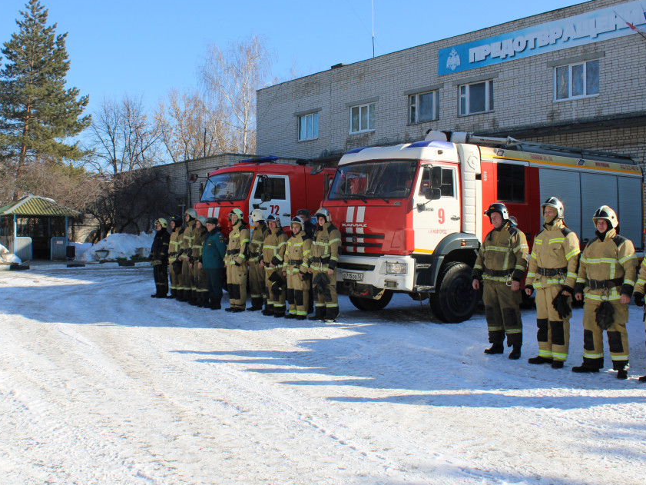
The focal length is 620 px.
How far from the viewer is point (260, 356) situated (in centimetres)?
772

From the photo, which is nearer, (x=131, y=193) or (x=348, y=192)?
(x=348, y=192)

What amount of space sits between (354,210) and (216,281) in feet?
11.5

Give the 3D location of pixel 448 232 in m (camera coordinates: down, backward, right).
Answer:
(-0.17, -10.57, 2.11)

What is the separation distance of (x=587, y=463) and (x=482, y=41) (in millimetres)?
19144

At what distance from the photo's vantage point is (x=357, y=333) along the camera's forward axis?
371 inches

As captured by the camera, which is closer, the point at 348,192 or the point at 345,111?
the point at 348,192

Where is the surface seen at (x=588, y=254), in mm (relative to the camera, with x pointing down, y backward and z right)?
(134, -7193, 3018)

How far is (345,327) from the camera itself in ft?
32.9

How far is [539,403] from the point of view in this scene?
19.2ft

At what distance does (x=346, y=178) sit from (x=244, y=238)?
2404mm

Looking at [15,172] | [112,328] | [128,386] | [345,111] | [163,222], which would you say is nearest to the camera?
[128,386]

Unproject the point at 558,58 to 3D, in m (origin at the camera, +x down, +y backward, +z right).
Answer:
(-5.59, -19.32, 7.14)

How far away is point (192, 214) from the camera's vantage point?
13.5 m

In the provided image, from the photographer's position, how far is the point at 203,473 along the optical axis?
400 cm

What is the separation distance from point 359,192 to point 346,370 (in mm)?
4505

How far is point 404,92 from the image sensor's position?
23.5m

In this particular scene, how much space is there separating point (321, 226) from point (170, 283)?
17.3 ft

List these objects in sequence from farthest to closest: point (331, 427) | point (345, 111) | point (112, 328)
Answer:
1. point (345, 111)
2. point (112, 328)
3. point (331, 427)

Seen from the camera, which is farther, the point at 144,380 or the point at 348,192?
the point at 348,192

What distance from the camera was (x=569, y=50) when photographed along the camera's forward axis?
19.1 meters

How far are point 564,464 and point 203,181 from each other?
1305 cm

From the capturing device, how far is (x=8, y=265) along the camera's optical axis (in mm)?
23030
